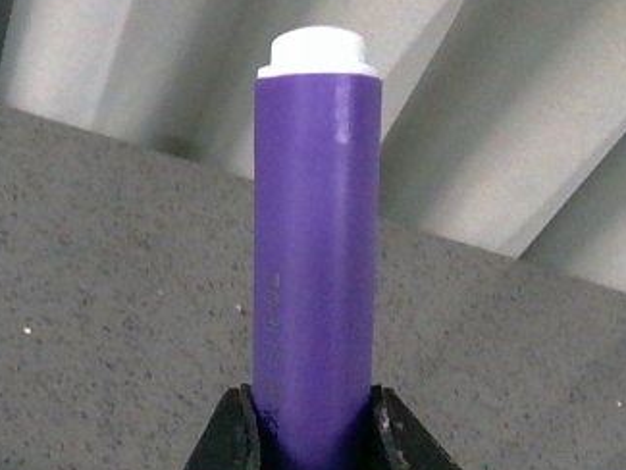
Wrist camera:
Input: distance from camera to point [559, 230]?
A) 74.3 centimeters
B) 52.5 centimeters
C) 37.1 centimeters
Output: B
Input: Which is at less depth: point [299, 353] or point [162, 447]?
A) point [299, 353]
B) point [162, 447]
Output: A
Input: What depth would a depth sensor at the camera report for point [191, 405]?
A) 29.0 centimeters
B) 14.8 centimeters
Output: A
